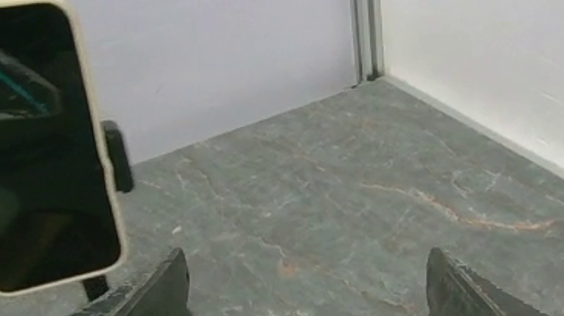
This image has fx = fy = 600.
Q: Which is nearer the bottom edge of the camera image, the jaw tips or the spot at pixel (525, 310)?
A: The spot at pixel (525, 310) is nearer the bottom of the camera image than the jaw tips.
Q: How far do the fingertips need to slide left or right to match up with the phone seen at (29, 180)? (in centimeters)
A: Around 13.8 cm to the left.
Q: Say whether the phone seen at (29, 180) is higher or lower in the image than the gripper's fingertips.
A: In the image, the phone seen at (29, 180) appears higher than the gripper's fingertips.
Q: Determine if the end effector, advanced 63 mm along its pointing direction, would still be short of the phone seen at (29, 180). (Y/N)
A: Y
